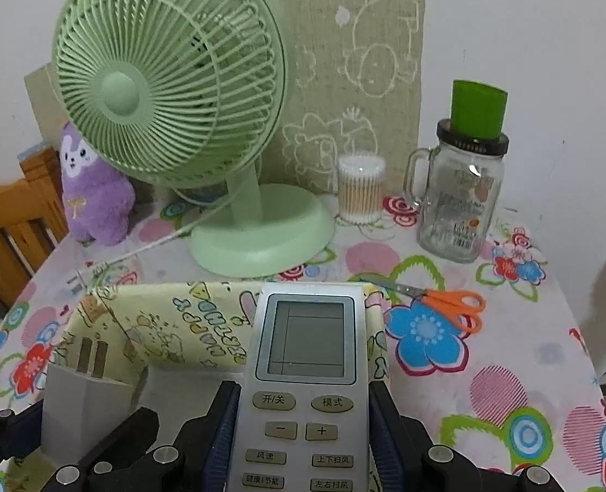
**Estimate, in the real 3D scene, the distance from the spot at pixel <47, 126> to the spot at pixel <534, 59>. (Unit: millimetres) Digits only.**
726

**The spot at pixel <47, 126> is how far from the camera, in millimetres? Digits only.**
424

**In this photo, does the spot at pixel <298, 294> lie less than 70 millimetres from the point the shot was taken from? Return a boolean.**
False

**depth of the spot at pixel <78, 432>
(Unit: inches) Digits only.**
3.7

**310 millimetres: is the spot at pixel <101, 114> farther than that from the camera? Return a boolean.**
False

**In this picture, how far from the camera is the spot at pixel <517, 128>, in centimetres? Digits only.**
37.7

